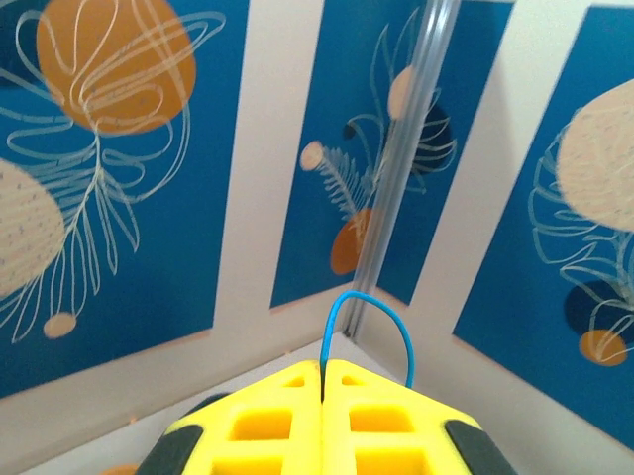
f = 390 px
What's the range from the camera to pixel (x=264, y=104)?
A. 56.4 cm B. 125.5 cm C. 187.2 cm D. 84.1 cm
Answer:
A
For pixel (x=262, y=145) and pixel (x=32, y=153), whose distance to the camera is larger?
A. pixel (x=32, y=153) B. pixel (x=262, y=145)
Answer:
B
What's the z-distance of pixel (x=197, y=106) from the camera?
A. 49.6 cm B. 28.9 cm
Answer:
A
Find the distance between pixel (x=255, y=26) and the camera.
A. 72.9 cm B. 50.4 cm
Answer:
B
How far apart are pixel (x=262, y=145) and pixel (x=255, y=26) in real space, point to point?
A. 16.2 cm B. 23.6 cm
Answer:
A
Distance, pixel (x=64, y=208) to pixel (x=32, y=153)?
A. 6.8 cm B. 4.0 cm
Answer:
A
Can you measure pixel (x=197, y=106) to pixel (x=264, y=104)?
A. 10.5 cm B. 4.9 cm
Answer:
A
